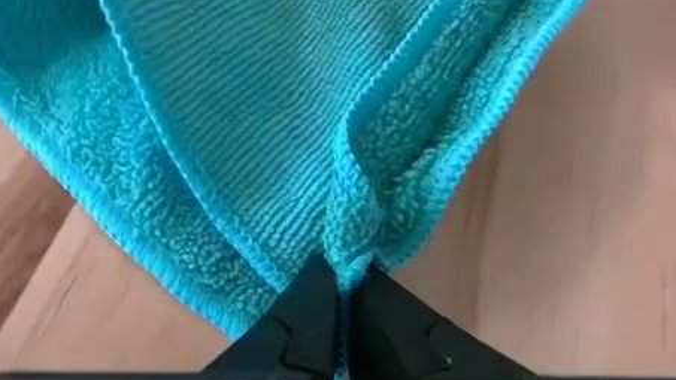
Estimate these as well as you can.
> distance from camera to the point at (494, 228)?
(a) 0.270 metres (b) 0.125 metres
(b)
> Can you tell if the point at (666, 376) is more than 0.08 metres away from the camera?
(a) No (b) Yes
(b)
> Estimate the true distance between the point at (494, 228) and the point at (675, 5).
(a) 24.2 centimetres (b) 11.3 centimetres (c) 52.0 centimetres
(b)
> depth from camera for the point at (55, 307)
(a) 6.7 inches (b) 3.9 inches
(b)
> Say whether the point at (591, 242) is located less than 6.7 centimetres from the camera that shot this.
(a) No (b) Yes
(a)
